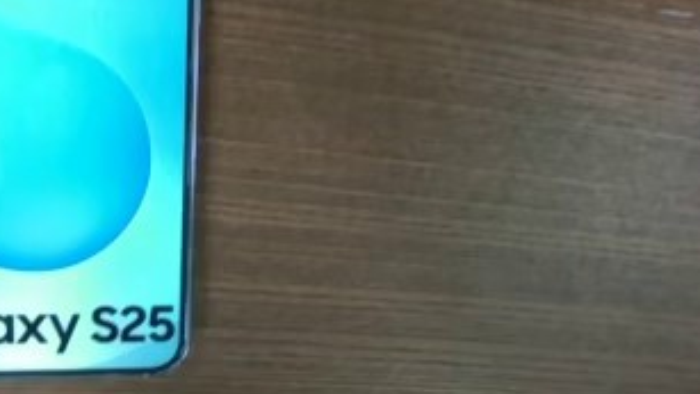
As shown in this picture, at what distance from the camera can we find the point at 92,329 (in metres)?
0.16

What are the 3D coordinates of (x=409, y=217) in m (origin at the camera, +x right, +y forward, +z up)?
(0.014, 0.190, -0.005)

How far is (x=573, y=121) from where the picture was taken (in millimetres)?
199

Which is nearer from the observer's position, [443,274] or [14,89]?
[14,89]

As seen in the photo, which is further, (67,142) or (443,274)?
(443,274)

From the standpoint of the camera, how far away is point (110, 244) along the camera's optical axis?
0.529ft

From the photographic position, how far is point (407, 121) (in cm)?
18.4

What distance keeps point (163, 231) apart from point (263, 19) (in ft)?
0.18

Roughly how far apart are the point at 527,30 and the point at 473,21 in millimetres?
15

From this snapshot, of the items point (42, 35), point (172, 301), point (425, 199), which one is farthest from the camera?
point (425, 199)

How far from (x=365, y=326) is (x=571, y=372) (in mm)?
62

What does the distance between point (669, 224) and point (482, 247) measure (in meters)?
0.05

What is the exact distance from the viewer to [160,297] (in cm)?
16.7

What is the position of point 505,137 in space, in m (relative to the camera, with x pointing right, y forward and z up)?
(0.038, 0.194, 0.015)

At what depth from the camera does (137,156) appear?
0.525ft

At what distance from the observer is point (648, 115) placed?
0.20 meters

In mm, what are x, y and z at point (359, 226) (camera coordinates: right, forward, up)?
(2, 186, -7)

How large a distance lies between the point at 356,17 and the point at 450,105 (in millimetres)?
32

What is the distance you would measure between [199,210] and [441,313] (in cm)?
6.9

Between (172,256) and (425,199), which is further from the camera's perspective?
(425,199)

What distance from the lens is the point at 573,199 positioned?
0.20 metres

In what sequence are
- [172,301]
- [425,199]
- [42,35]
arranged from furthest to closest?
[425,199] > [172,301] > [42,35]

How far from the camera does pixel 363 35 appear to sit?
0.579 ft
